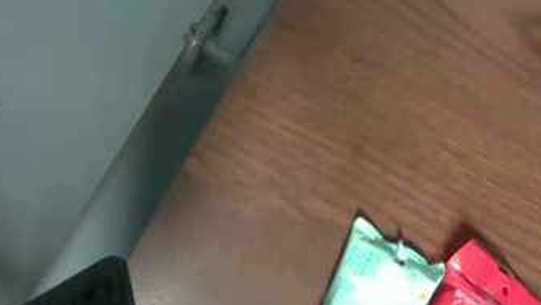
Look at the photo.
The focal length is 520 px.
The range from the camera to the spot at (233, 181) is 422 millimetres.
From the viewpoint of this photo, the spot at (305, 233) is 425 millimetres away.
distance from the spot at (316, 23) to the spot at (63, 256) is roughly 339 millimetres
Between the spot at (318, 208) and the spot at (63, 256), the object deeper in the scene is the spot at (318, 208).
